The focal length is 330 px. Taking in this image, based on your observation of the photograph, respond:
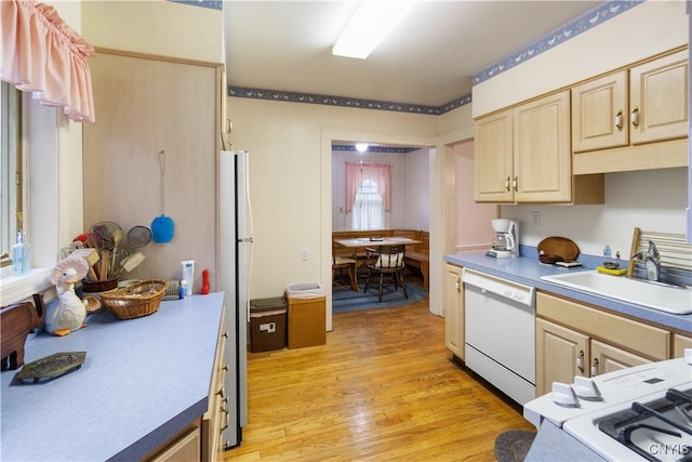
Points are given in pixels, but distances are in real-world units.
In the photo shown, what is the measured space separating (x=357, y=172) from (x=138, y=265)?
5.10 m

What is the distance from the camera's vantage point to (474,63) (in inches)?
110

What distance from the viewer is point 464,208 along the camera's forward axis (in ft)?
13.4

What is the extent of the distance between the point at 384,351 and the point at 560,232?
1808 millimetres

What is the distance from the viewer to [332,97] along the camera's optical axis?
11.7 ft

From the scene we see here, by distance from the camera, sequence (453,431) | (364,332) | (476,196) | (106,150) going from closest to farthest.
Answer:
(106,150)
(453,431)
(476,196)
(364,332)

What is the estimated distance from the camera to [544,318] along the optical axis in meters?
1.93

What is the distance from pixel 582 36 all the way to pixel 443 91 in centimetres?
149

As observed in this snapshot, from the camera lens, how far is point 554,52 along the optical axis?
7.29ft

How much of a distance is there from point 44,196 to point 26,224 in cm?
13

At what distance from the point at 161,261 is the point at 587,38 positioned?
2837 millimetres

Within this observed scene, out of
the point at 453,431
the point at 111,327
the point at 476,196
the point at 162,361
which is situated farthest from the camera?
the point at 476,196

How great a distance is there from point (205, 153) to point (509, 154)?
2.18 metres

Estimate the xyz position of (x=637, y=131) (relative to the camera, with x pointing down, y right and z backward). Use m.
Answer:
(-0.53, 1.56, -1.74)

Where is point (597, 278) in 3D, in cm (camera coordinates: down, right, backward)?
(31, 161, -209)

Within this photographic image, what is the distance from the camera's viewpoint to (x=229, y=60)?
270 cm

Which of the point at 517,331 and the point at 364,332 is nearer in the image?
the point at 517,331

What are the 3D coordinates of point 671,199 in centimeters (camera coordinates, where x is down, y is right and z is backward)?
(-18, 185, -185)

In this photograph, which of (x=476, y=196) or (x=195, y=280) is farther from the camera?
(x=476, y=196)

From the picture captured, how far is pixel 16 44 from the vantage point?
1045mm

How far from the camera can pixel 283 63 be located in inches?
109

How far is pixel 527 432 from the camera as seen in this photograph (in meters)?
1.94

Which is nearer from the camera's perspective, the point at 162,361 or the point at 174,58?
the point at 162,361
